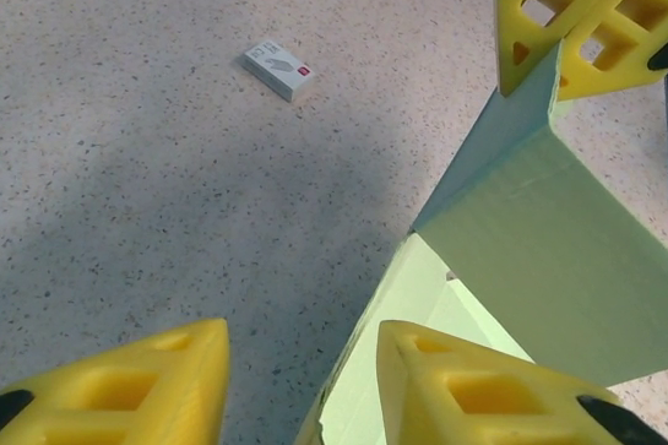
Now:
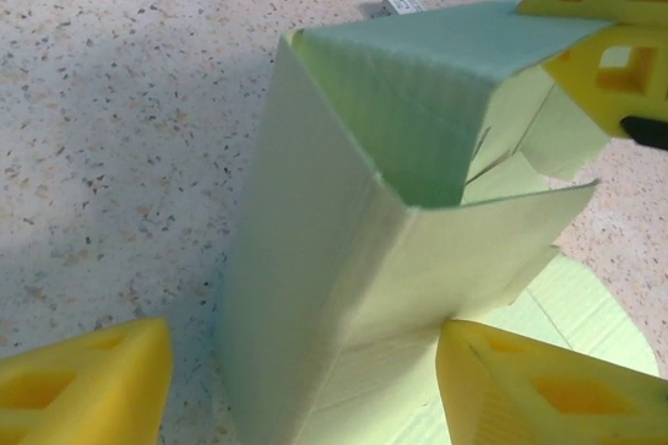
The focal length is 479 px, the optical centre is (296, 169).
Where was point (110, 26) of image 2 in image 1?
[73, 171]
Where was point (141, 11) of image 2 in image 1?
[87, 151]
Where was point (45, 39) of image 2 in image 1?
[42, 199]
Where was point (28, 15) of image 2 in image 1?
[28, 188]
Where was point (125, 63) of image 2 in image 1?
[88, 191]
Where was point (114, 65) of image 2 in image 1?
[83, 196]
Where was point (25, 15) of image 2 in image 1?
[26, 189]
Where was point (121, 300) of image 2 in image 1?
[127, 322]
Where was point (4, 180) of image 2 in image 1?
[52, 286]
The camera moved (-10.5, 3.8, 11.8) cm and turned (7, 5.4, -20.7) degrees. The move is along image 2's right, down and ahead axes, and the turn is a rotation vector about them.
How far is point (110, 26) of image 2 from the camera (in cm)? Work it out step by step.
Match in image 1: (73, 171)
Lens distortion: small
Without the rotation = (73, 171) rotated by (-7, -5.4, 20.7) degrees = (21, 139)
Shift in y = 139 − 26 = 113 px
Pixels from centre = 139 − 169 = -30 px
Depth = (focal length × move down − pixels from centre × move ahead) / shift = (479 × 3.8 − (-30) × 11.8) / 113 = (1820.2 − (-354)) / 113 = 2174.2 / 113 = 19.2 cm
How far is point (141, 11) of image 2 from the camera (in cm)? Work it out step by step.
Match in image 1: (87, 151)
Lens distortion: small
Without the rotation = (87, 151) rotated by (-7, -5.4, 20.7) degrees = (44, 125)
Shift in y = 125 − 11 = 114 px
Pixels from centre = 125 − 169 = -44 px
Depth = (focal length × move down − pixels from centre × move ahead) / shift = (479 × 3.8 − (-44) × 11.8) / 114 = (1820.2 − (-519.2)) / 114 = 2339.4 / 114 = 20.5 cm
